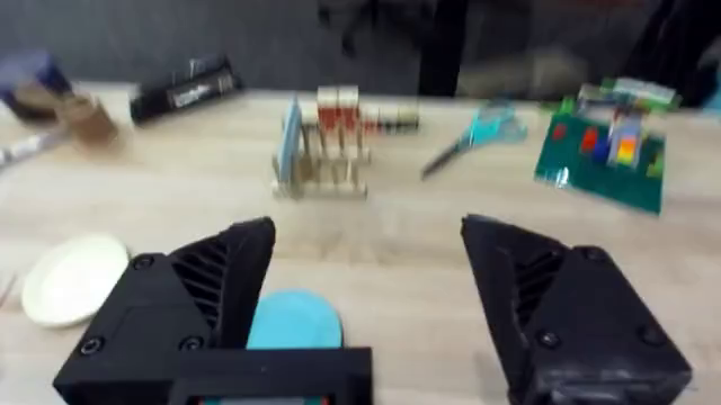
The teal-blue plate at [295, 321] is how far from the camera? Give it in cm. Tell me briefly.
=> The teal-blue plate at [295, 321] sits 44.6cm from the camera.
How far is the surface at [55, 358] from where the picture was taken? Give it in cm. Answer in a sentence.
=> In camera coordinates, the surface at [55, 358] has a depth of 43.3cm.
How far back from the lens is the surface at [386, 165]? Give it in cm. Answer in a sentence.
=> From where the picture was taken, the surface at [386, 165] is about 59.1cm away.
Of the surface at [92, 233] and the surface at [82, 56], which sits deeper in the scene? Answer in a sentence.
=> As for the surface at [92, 233] and the surface at [82, 56], the farther away is the surface at [82, 56].
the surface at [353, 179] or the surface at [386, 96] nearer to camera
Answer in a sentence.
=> For the surface at [353, 179] versus the surface at [386, 96], closer to the camera is the surface at [353, 179].
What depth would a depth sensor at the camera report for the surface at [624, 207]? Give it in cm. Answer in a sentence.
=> The picture puts the surface at [624, 207] at a depth of 53.8cm.
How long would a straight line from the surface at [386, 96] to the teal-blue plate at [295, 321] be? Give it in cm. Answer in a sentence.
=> The estimated distance from the teal-blue plate at [295, 321] to the surface at [386, 96] is 183.6cm.
